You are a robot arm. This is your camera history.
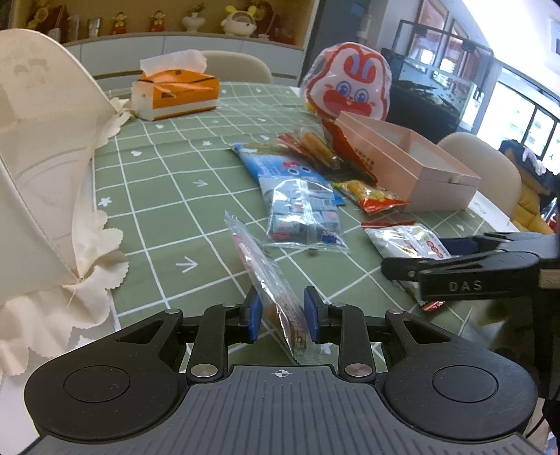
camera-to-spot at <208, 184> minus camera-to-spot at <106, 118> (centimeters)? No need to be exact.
-9 cm
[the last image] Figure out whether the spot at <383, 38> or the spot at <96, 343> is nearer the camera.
the spot at <96, 343>
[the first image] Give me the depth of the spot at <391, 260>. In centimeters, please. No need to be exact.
20 cm
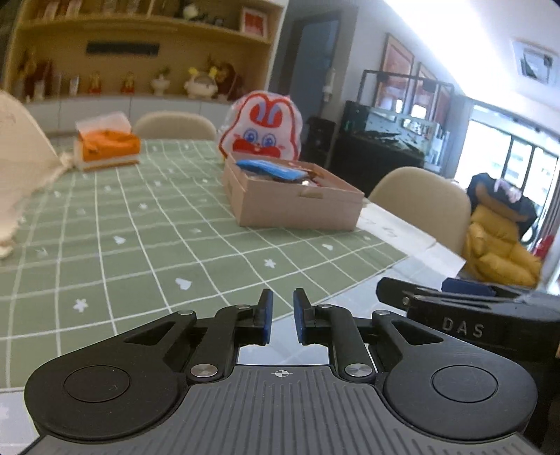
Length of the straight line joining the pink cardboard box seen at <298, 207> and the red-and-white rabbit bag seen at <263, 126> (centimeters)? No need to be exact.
33 cm
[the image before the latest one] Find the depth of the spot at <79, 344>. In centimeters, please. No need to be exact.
11 cm
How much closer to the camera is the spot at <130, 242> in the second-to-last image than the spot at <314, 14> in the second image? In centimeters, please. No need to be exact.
217 cm
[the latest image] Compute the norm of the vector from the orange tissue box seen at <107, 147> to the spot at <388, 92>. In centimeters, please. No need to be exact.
300 cm
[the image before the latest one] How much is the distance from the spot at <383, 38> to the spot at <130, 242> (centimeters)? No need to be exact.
273 cm
